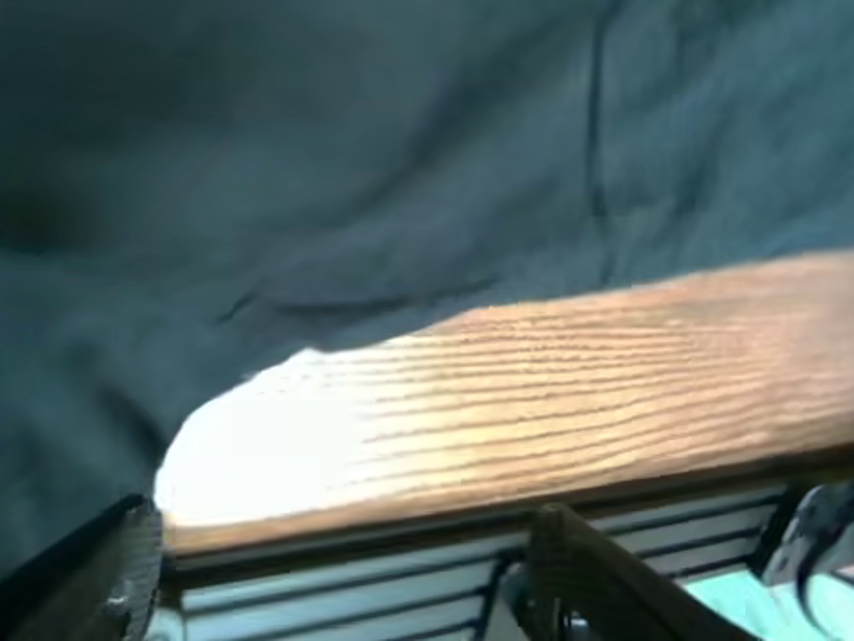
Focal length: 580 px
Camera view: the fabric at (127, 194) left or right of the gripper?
left
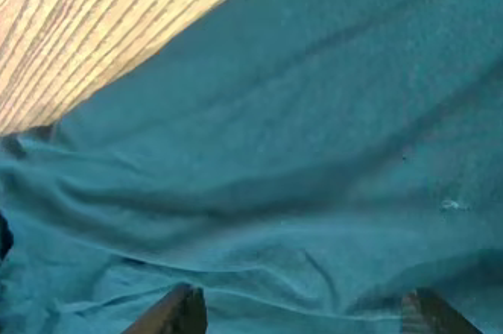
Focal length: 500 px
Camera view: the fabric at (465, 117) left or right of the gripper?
right
